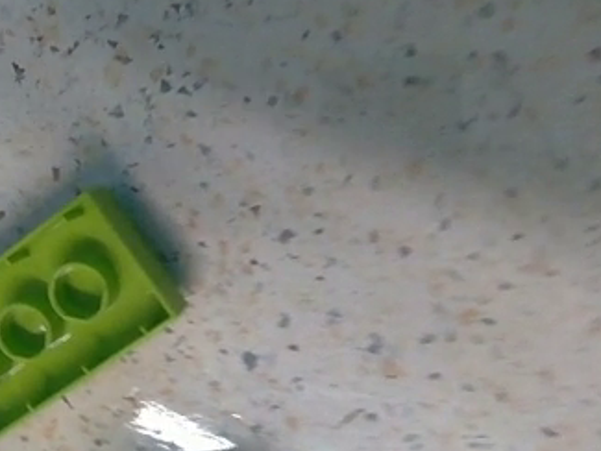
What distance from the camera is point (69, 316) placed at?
146 millimetres

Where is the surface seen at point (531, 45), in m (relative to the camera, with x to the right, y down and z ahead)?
(0.043, -0.034, 0.140)

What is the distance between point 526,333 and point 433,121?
4.7 centimetres

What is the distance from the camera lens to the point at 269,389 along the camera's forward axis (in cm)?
15.8

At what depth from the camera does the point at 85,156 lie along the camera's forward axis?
15.3 centimetres

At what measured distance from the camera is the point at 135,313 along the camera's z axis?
0.15 metres

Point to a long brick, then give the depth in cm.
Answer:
(28, 331), 15.2 cm

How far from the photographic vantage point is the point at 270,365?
15.7cm

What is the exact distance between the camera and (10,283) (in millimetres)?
150

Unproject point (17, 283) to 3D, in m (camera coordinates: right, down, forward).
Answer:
(-0.060, 0.012, 0.150)

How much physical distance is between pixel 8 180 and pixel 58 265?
0.03 meters

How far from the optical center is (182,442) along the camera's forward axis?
162mm

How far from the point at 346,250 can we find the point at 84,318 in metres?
0.06

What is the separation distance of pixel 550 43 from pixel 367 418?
3.31 inches

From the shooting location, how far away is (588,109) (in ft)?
0.46
